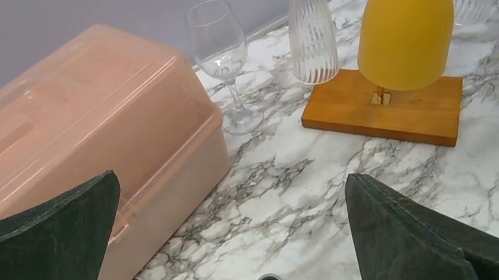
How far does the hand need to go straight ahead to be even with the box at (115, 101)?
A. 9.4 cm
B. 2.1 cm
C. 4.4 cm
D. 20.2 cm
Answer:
D
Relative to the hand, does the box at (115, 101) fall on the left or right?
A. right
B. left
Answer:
B
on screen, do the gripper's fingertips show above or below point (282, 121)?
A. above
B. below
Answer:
B
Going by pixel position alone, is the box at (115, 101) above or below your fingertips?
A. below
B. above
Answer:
B
